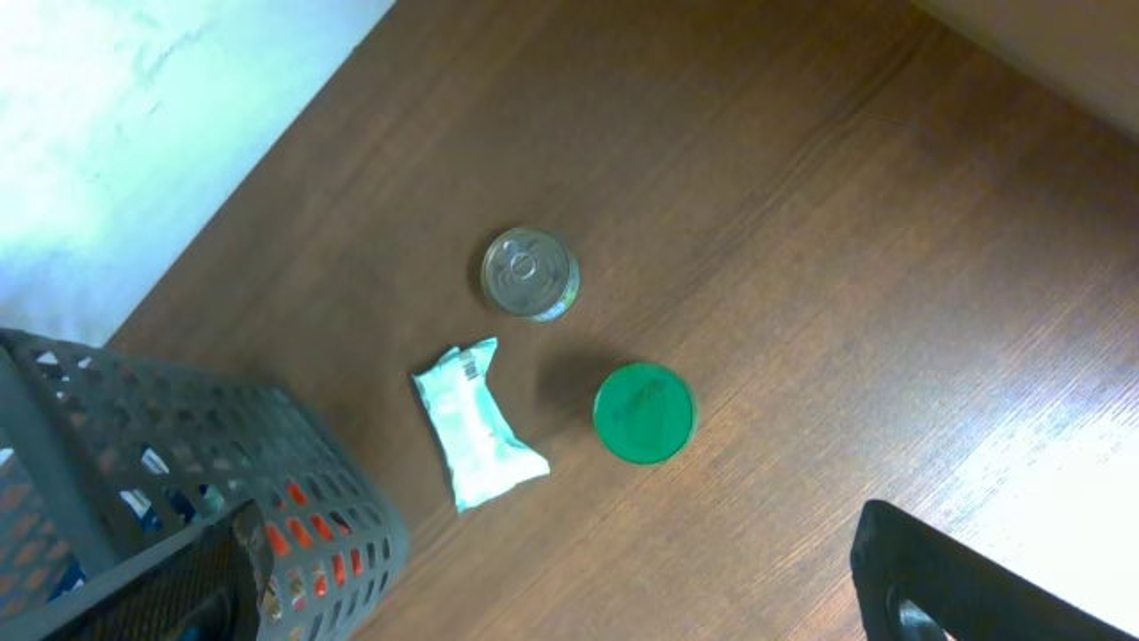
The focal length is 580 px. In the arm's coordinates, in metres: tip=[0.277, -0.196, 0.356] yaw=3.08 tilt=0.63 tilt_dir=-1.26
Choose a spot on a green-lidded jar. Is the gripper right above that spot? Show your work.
Green-lidded jar: at (646, 412)
Where the gripper would land: (680, 441)
Error right in the image ≈ -0.021 m
Error up in the image ≈ 0.019 m
Image right, in the arm's axes = (cos(yaw), sin(yaw)) = (cos(3.08), sin(3.08)) = (-0.998, 0.062)
Image up, in the arm's axes = (-sin(yaw), cos(yaw)) = (-0.062, -0.998)
Move = error right × image right + error up × image up = -0.021 × (-0.998, 0.062) + 0.019 × (-0.062, -0.998) = (0.020, -0.020) m
Target = tip + move = (0.277, -0.196) + (0.020, -0.020) = (0.297, -0.216) m
Distance to move = √(0.020² + (-0.020)²) = 0.028 m
Lined up (within 0.02 m)? 0.028 ≥ 0.02, so no
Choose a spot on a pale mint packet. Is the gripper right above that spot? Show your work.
Pale mint packet: at (492, 462)
Where the gripper would land: (680, 441)
Error right in the image ≈ -0.148 m
Error up in the image ≈ -0.021 m
Image right, in the arm's axes = (cos(yaw), sin(yaw)) = (cos(3.08), sin(3.08)) = (-0.998, 0.062)
Image up, in the arm's axes = (-sin(yaw), cos(yaw)) = (-0.062, -0.998)
Move = error right × image right + error up × image up = -0.148 × (-0.998, 0.062) + (-0.021) × (-0.062, -0.998) = (0.149, 0.012) m
Target = tip + move = (0.277, -0.196) + (0.149, 0.012) = (0.426, -0.184) m
Distance to move = √(0.149² + 0.012²) = 0.149 m
Lined up (within 0.02 m)? 0.149 ≥ 0.02, so no
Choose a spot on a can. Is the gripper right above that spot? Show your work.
Can: at (531, 275)
Where the gripper would land: (680, 441)
Error right in the image ≈ -0.117 m
Error up in the image ≈ 0.125 m
Image right, in the arm's axes = (cos(yaw), sin(yaw)) = (cos(3.08), sin(3.08)) = (-0.998, 0.062)
Image up, in the arm's axes = (-sin(yaw), cos(yaw)) = (-0.062, -0.998)
Move = error right × image right + error up × image up = -0.117 × (-0.998, 0.062) + 0.125 × (-0.062, -0.998) = (0.109, -0.132) m
Target = tip + move = (0.277, -0.196) + (0.109, -0.132) = (0.386, -0.328) m
Distance to move = √(0.109² + (-0.132)²) = 0.171 m
Lined up (within 0.02 m)? 0.171 ≥ 0.02, so no
